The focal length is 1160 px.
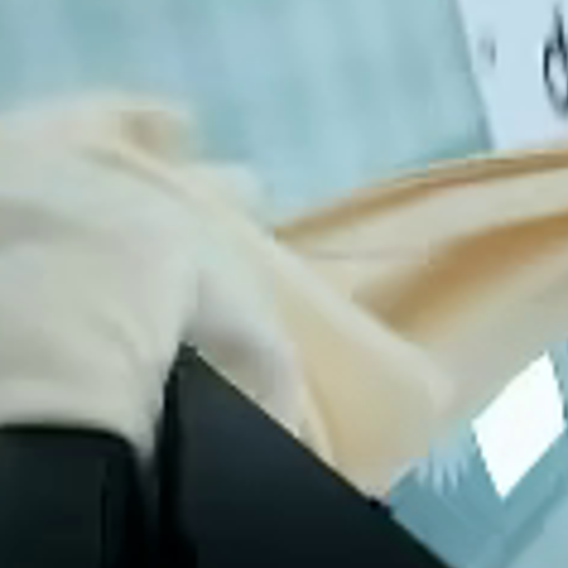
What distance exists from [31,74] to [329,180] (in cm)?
24.5

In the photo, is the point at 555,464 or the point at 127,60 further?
the point at 555,464

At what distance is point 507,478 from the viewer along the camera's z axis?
2.737 ft

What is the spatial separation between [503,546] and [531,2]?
18.01 inches

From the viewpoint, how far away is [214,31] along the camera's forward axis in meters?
0.648

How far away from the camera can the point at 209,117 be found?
63.9 cm

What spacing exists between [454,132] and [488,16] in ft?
0.425

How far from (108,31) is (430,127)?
316mm

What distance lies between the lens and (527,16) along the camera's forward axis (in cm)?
98.4

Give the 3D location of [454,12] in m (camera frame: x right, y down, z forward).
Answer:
(0.129, -0.206, 0.881)

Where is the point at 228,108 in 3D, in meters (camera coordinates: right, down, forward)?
(-0.031, -0.100, 0.655)

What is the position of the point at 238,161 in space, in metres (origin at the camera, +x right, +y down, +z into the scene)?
(-0.026, -0.070, 0.657)

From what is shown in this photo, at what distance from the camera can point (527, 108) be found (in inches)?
37.54

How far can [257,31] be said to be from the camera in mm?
683

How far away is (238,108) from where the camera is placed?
0.662 meters

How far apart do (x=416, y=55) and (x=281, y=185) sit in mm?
198

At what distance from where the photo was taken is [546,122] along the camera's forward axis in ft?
3.212

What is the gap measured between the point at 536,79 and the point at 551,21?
75 millimetres

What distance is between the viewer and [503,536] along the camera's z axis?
818 millimetres

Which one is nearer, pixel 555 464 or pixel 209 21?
pixel 209 21
